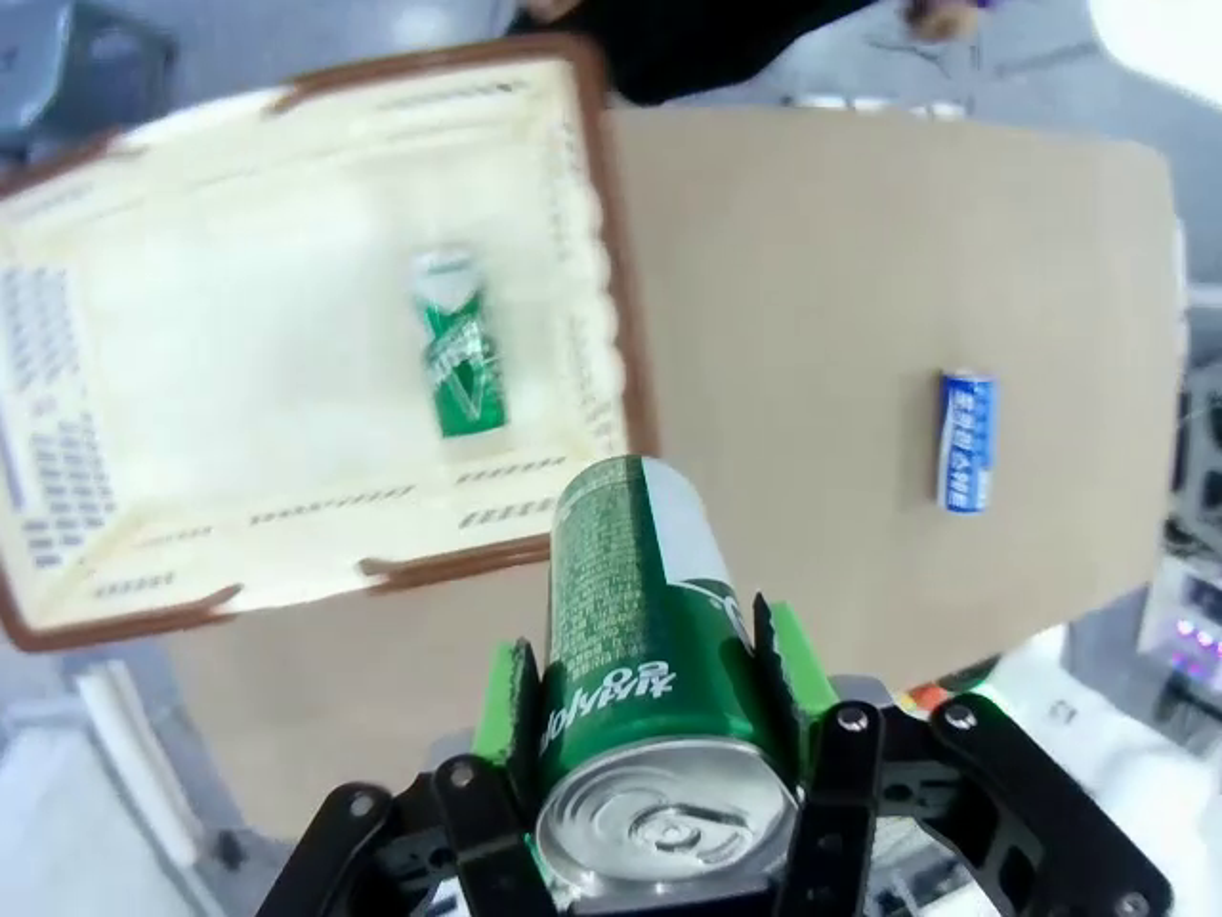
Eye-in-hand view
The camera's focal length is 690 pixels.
If this photo were turned upside down, which would then appear lower in it: the silver-and-green can at [663, 791] or the green can at [447, 281]? Answer in JSON. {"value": "the green can"}
If a robot that mixes up left and right were told to grab the one on the right in this view, which of the green can at [447, 281] or the silver-and-green can at [663, 791] would it grab? Answer in JSON. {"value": "the green can"}
In image terms, which way, right or left, should the gripper shift to go from the silver-and-green can at [663, 791] over to the blue can at [969, 392]? Answer in JSON. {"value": "right"}
Suppose one were moved onto the camera's line of sight to the other, both keeping their distances. Which of the blue can at [969, 392] or the silver-and-green can at [663, 791] would do the blocking? Answer in JSON. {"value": "the silver-and-green can"}
Which side of the frame, left or right, would you cut away to lose the blue can at [969, 392] while keeping the green can at [447, 281]? Answer in JSON. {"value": "right"}
Which image direction, right or left, takes a centred tool away from the basket at [222, 447]? Answer in JSON. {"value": "right"}
